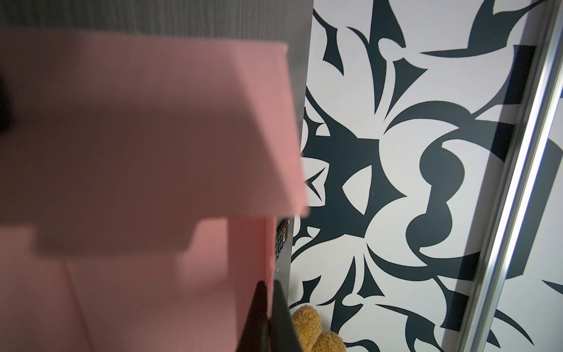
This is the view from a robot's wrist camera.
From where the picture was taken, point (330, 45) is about 0.464 meters away.
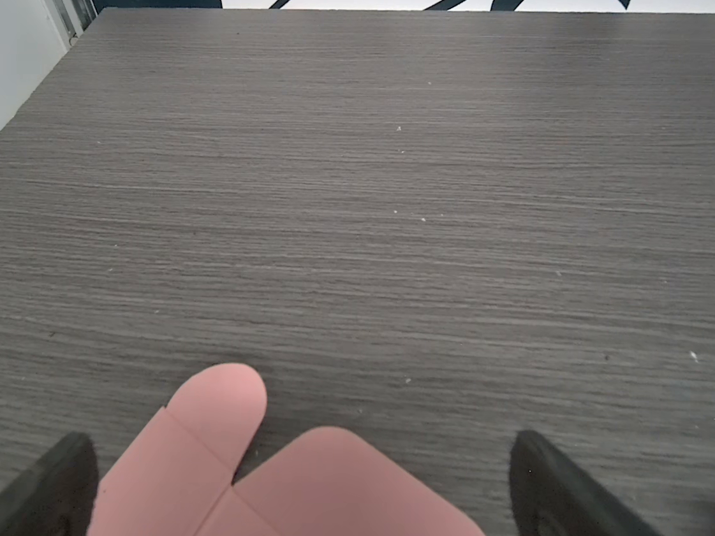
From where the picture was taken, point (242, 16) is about 0.360 meters away.
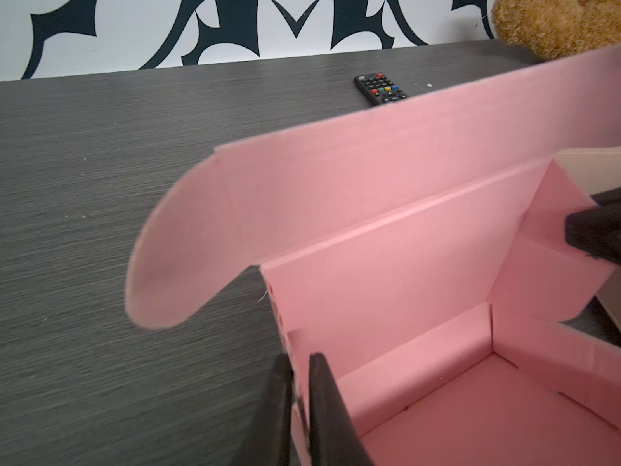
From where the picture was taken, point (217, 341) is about 0.182 meters away.
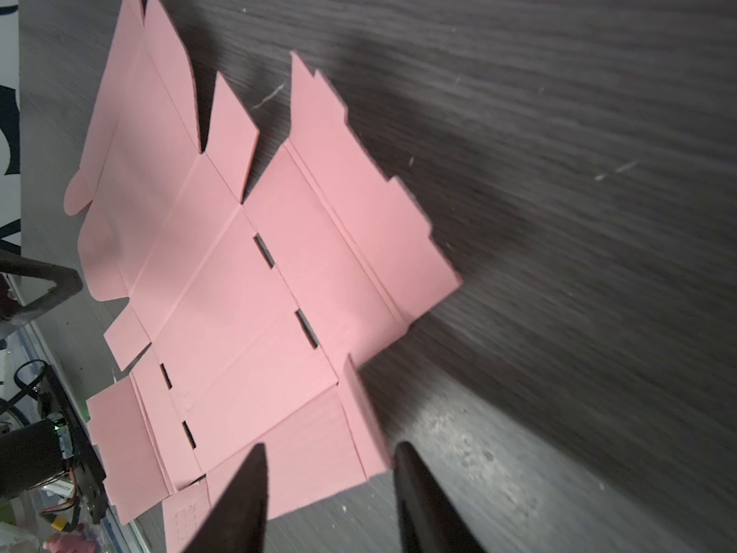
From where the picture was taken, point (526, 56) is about 0.101 meters away.
